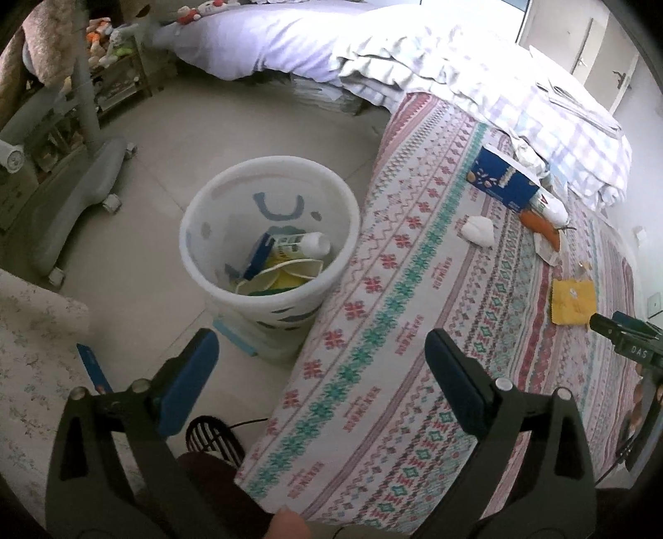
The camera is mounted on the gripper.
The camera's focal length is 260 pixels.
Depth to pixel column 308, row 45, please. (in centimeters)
49.9 centimeters.
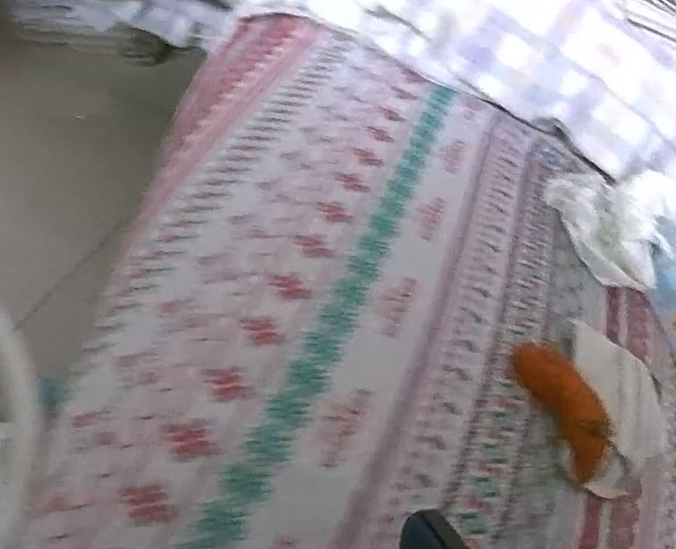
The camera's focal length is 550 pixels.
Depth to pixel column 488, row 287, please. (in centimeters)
28.9 centimeters.
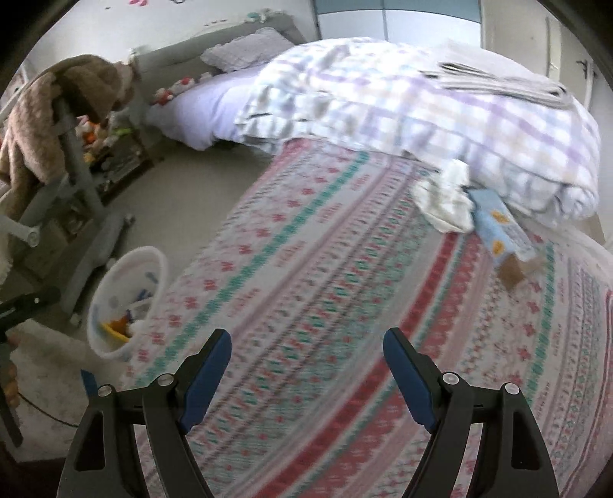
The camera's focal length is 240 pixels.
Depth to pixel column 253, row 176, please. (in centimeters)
89.5 centimeters.
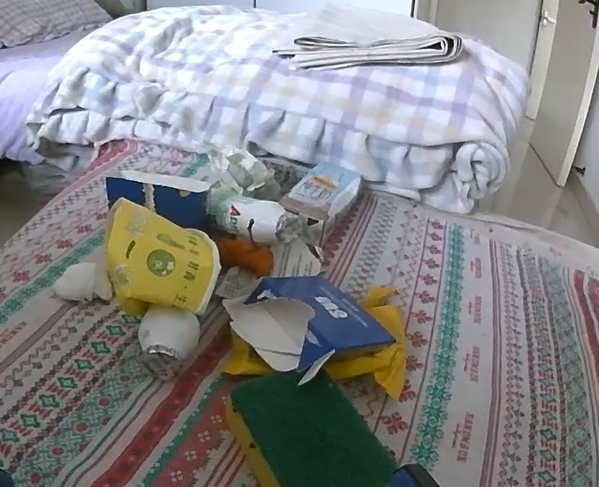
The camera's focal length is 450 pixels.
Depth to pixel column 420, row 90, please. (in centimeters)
45.7 centimeters.
